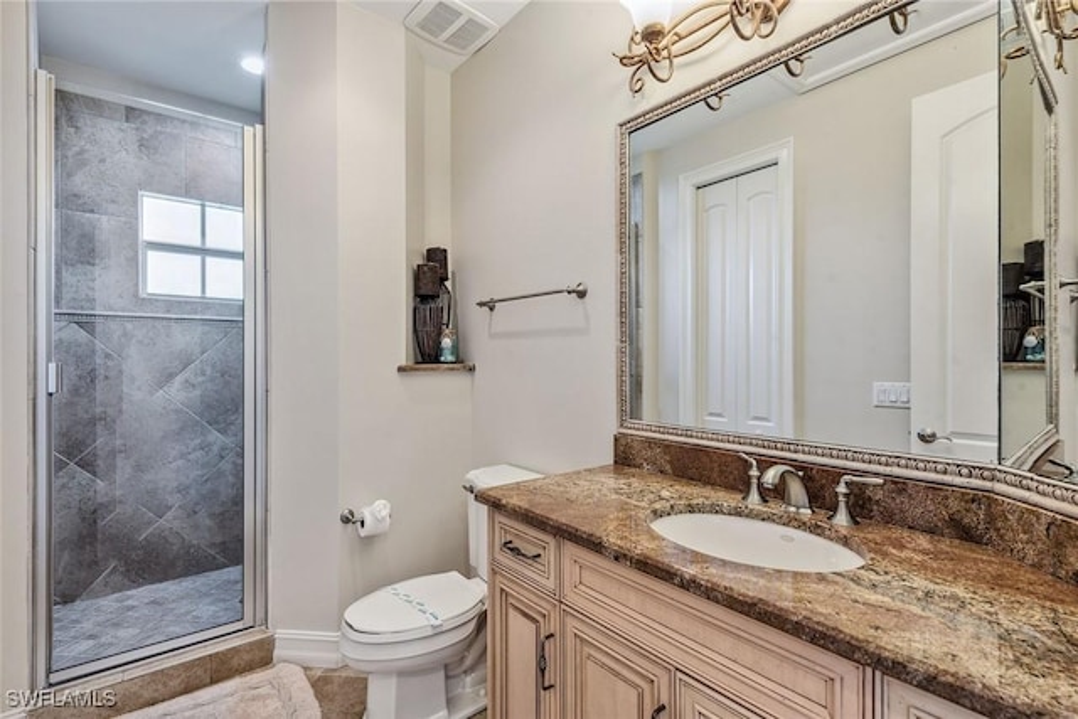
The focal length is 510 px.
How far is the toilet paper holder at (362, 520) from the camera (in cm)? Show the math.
Edges: (340, 521), (391, 507)
Physical size ≈ 20.6 cm
Size in the image = sqrt((391 - 340)^2 + (521 - 507)^2) = 53 px
Distance = focal length * physical size / size in the image = 510 * 20.6 / 53 = 198.2 cm
